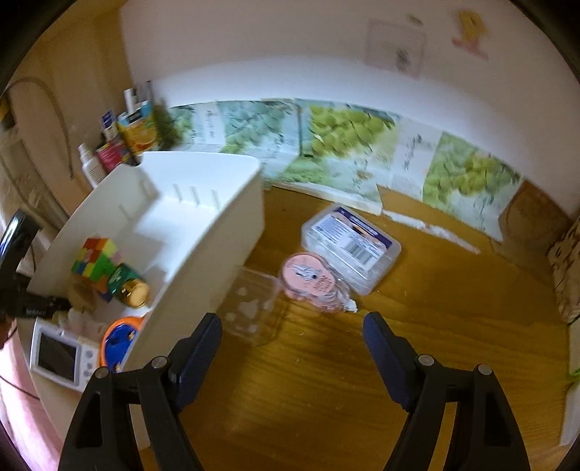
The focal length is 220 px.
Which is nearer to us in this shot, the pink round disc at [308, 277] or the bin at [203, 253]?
bin
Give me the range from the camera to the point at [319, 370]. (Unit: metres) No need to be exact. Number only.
0.17
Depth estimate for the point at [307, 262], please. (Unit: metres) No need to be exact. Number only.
0.21
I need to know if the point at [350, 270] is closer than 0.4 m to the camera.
yes
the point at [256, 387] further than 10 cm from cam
yes
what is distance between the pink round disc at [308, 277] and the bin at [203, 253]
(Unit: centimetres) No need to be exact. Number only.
10
